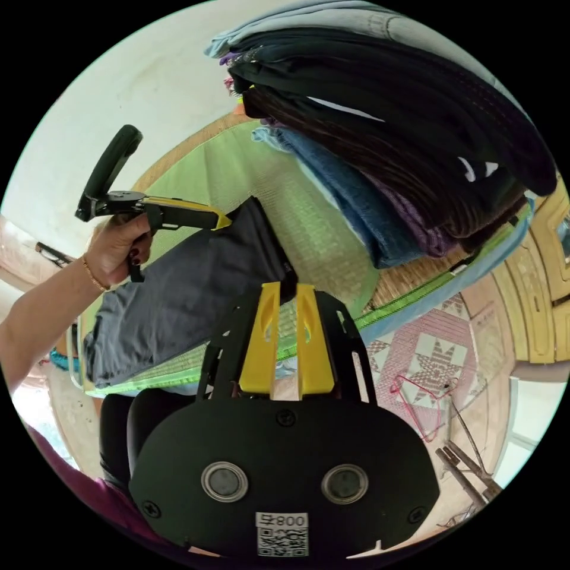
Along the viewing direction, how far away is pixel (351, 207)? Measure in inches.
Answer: 6.8
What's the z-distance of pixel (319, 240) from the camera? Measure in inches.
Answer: 9.7
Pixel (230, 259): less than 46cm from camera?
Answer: yes
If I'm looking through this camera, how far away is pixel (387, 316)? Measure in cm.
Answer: 19.7
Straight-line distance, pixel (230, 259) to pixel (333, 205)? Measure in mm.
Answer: 199
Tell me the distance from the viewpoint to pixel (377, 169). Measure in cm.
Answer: 11.2
